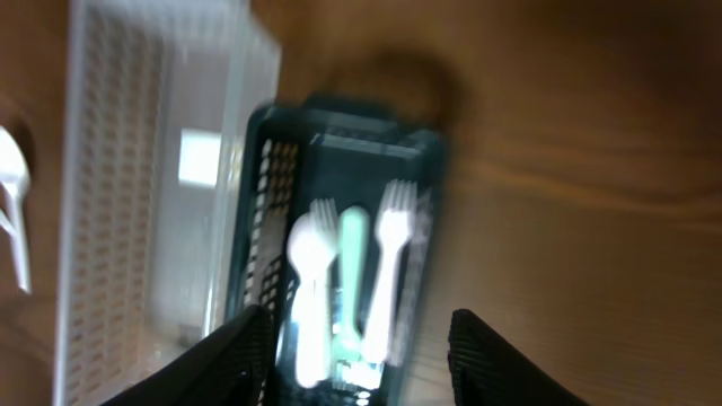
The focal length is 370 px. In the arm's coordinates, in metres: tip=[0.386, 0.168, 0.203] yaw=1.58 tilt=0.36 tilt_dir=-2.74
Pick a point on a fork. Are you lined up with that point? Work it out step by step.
Fork: pixel (395, 219)
Going straight down, the gripper lands at: (395, 221)
Gap right in the image ≈ 0.000 m
Gap up in the image ≈ 0.001 m
Image right, in the arm's axes = (cos(yaw), sin(yaw)) = (cos(1.58), sin(1.58)) = (-0.009, 1.000)
Image up, in the arm's axes = (-sin(yaw), cos(yaw)) = (-1.000, -0.009)
Move = gap right × image right + gap up × image up = 0.000 × (-0.009, 1.000) + 0.001 × (-1.000, -0.009) = (-0.001, 0.000) m
Target = tip + move = (0.386, 0.168) + (-0.001, 0.000) = (0.385, 0.168) m
Length of the move = √((-0.001)² + 0.000²) = 0.001 m
Lined up (within 0.02 m)? 0.001 < 0.02, so yes
